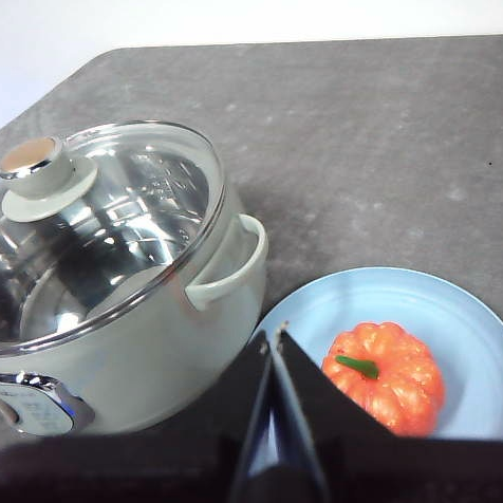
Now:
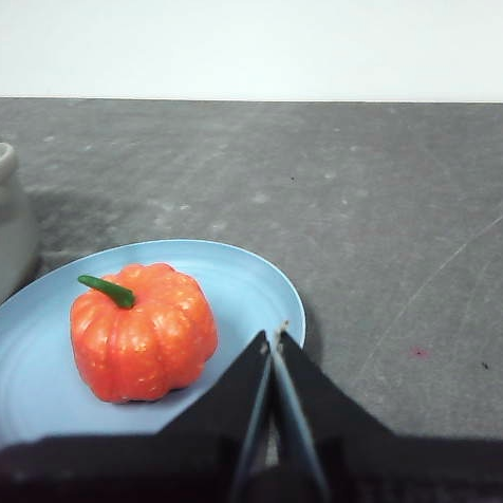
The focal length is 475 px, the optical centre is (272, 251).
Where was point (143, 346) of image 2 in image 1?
[393, 421]
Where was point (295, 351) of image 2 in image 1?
on the gripper
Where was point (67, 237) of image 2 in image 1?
[275, 241]
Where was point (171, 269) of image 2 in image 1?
[402, 332]
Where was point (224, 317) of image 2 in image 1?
[439, 354]
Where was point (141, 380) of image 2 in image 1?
hidden
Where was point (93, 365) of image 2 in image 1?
hidden
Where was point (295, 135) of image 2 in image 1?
[487, 94]
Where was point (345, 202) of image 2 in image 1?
out of view
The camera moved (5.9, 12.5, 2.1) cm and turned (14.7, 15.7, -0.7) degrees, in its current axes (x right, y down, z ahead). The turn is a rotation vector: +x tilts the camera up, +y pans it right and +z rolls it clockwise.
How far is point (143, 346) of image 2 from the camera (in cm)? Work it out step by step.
Same point in image 1: (393, 421)
Lens distortion: small
Corrected for the turn = (393, 421) rotated by (-14.7, -15.7, 0.7) degrees = (264, 569)
Shift in y = 569 - 346 = 223 px
Pixels from centre = 569 - 251 = 318 px
Depth = (focal length × move down - pixels from centre × move ahead) / shift = (475 × 12.5 - 318 × 2.1) / 223 = (5937.5 - 667.8) / 223 = 5269.7 / 223 = 23.6 cm
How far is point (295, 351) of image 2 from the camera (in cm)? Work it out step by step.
Same point in image 1: it moves with the camera, so can't triangulate
Depth by eye ≈ 11.3 cm
